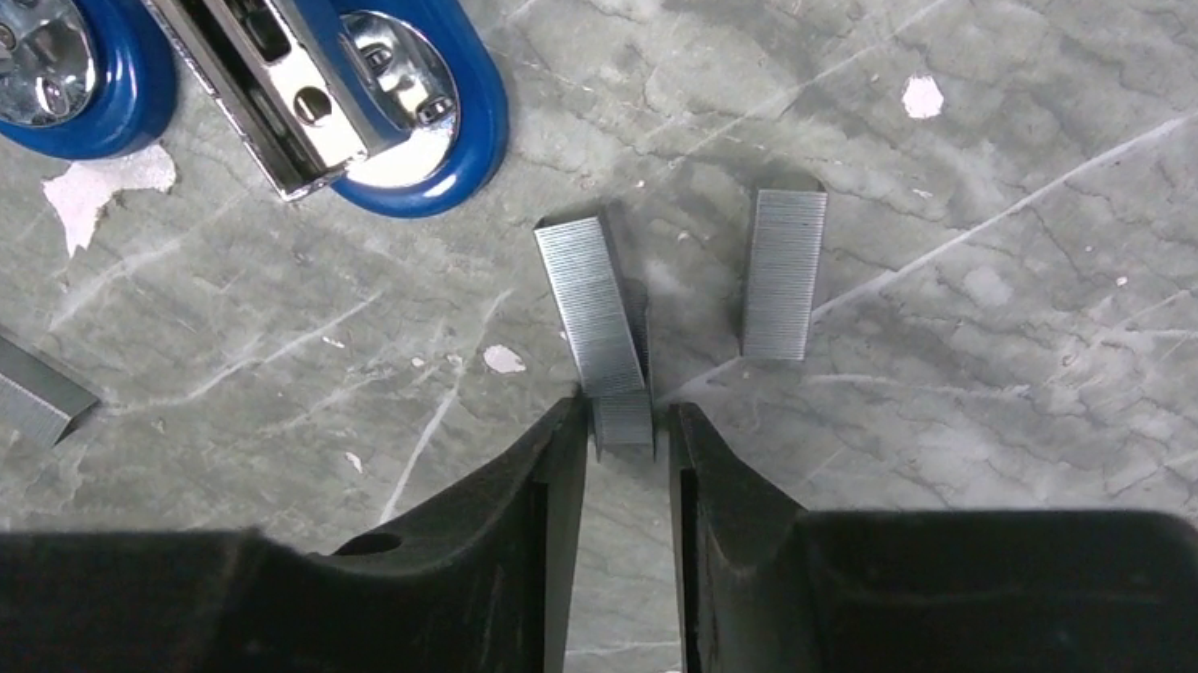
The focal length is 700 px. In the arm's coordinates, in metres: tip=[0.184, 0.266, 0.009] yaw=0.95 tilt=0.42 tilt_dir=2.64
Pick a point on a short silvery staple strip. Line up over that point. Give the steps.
Short silvery staple strip: at (780, 261)
Going straight down, the gripper lands at: (626, 419)
Error right in the picture ≈ 0.028 m
Error up in the picture ≈ 0.038 m
Picture right, in the arm's axes = (cos(yaw), sin(yaw)) = (cos(0.95), sin(0.95)) = (0.582, 0.813)
Picture up, in the arm's axes = (-sin(yaw), cos(yaw)) = (-0.813, 0.582)
Move = error right * picture right + error up * picture up = 0.028 * (0.582, 0.813) + 0.038 * (-0.813, 0.582) = (-0.015, 0.045) m
Goal = tip + move = (0.184, 0.266) + (-0.015, 0.045) = (0.169, 0.311) m
Distance to move = sqrt((-0.015)^2 + 0.045^2) = 0.047 m
Lined up to begin with (within 0.02 m)? 0.047 >= 0.02, so no
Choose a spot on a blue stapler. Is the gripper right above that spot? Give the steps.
Blue stapler: at (326, 41)
Going straight down, the gripper lands at: (626, 419)
Error right in the picture ≈ -0.037 m
Error up in the picture ≈ 0.076 m
Picture right, in the arm's axes = (cos(yaw), sin(yaw)) = (cos(0.95), sin(0.95)) = (0.582, 0.813)
Picture up, in the arm's axes = (-sin(yaw), cos(yaw)) = (-0.813, 0.582)
Move = error right * picture right + error up * picture up = -0.037 * (0.582, 0.813) + 0.076 * (-0.813, 0.582) = (-0.083, 0.014) m
Goal = tip + move = (0.184, 0.266) + (-0.083, 0.014) = (0.101, 0.280) m
Distance to move = sqrt((-0.083)^2 + 0.014^2) = 0.084 m
Lined up (within 0.02 m)? 0.084 >= 0.02, so no
